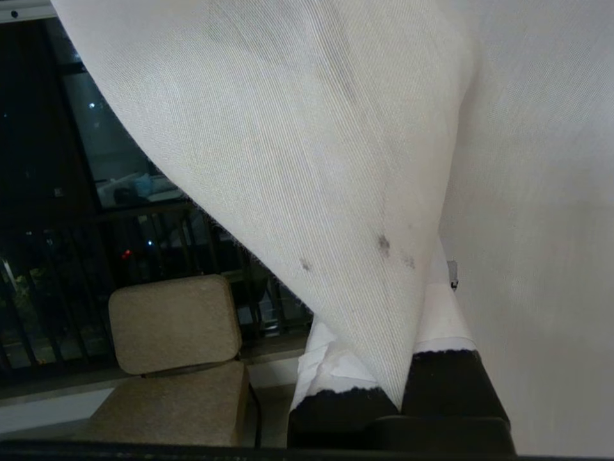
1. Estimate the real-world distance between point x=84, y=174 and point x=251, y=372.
~127 centimeters
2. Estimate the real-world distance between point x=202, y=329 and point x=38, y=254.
~91 centimeters
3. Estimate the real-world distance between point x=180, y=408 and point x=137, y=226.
~89 centimeters
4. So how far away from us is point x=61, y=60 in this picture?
It's about 188 centimeters away.
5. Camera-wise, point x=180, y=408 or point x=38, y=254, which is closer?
Point x=180, y=408 is nearer the lens.
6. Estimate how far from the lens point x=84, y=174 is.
Looks like 201 centimeters.
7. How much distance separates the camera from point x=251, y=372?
Point x=251, y=372 sits about 219 centimeters away.
